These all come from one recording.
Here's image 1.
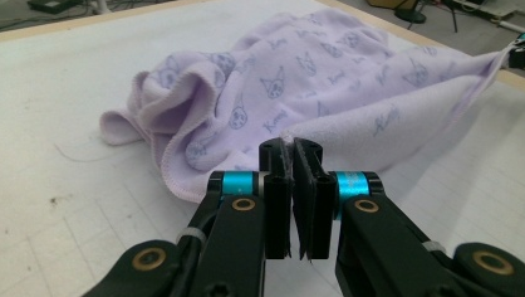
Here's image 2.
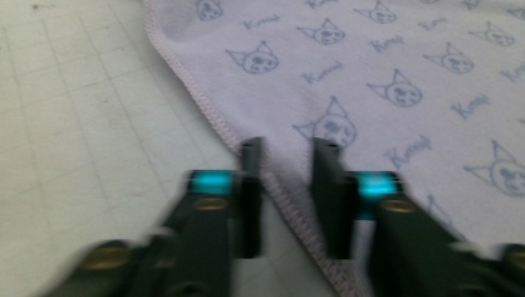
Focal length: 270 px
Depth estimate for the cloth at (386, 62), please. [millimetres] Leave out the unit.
164
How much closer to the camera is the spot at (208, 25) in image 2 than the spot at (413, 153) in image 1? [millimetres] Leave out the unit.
88
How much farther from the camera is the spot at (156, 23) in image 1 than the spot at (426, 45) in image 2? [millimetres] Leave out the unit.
196
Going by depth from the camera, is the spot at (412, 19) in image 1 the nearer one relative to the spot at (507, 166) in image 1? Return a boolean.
False
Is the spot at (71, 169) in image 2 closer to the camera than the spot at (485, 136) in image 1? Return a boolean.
True
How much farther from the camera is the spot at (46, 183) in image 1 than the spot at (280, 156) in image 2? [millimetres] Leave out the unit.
84
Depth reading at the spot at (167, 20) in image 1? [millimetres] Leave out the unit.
383
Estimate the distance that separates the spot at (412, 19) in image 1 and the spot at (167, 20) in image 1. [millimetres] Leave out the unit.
2554
